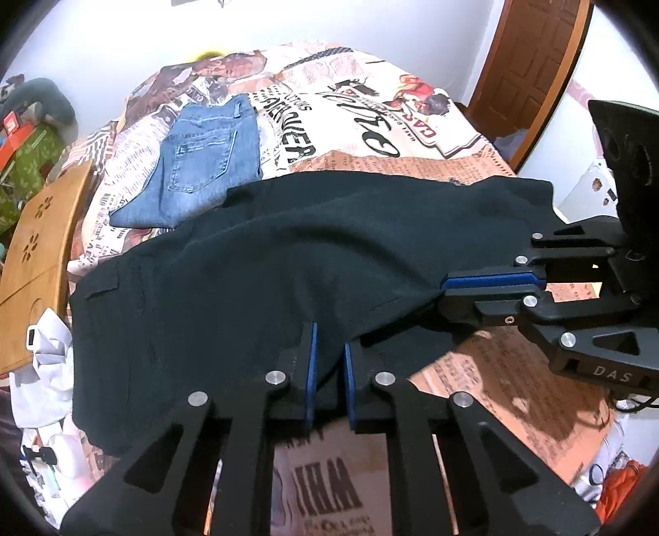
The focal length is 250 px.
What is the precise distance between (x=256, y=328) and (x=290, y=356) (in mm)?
78

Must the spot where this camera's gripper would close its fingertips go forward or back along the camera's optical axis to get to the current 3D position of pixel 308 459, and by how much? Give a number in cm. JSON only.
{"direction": "back", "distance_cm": 2.8}

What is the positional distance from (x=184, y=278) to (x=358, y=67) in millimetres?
623

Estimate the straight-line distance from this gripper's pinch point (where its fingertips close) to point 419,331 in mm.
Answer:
50

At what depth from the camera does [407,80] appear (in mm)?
474

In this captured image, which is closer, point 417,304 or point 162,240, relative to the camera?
point 417,304

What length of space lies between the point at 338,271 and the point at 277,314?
0.049 m

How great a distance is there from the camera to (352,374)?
84 millimetres

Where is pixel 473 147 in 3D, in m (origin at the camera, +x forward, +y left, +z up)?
(0.407, -0.283, 0.236)

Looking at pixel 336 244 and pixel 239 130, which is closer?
pixel 336 244

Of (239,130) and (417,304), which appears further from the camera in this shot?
(239,130)

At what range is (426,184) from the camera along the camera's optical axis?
25.6 cm

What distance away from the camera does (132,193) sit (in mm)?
319

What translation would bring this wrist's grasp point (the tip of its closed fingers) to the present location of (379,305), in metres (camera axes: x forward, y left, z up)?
(0.006, -0.027, 0.013)

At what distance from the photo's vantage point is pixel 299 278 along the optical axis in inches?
6.62

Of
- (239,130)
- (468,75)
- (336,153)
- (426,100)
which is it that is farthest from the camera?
(468,75)

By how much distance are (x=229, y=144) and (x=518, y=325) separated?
420 mm

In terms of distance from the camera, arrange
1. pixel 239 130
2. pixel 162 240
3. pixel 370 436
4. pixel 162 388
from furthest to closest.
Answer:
pixel 239 130, pixel 162 240, pixel 162 388, pixel 370 436

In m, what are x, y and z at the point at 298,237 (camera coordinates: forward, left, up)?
(0.186, 0.024, 0.021)

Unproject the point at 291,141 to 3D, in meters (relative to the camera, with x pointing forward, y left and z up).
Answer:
(0.314, 0.053, 0.170)

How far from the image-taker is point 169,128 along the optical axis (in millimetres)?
388

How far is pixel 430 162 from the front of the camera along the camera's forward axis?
366 millimetres

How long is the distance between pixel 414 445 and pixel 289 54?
0.771 metres

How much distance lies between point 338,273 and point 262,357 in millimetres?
72

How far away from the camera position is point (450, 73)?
4.918 ft

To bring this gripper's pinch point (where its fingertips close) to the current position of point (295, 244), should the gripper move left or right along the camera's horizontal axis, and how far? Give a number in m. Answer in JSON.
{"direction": "left", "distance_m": 0.026}

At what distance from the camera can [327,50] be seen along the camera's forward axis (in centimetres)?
49.5
